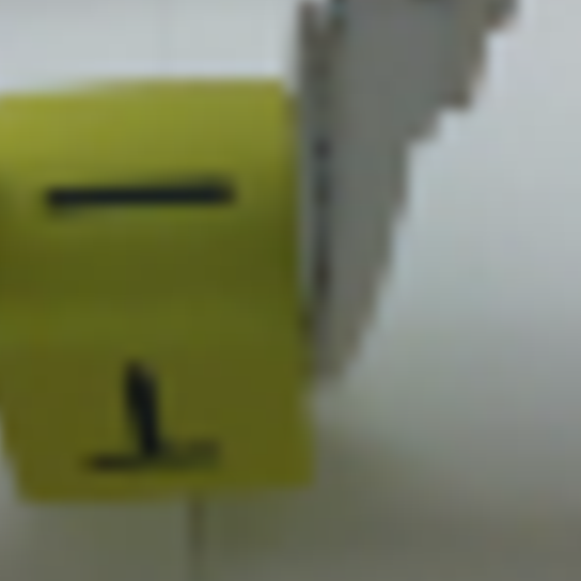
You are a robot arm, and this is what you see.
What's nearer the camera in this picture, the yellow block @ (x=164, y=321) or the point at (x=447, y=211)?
Closer: the yellow block @ (x=164, y=321)
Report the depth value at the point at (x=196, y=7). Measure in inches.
The depth is 10 in.
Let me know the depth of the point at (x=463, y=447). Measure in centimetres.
21 cm from the camera.
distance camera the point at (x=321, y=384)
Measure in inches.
Depth: 9 in.
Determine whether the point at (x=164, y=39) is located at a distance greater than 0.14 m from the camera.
yes
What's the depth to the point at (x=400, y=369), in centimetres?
Approximately 22 cm.
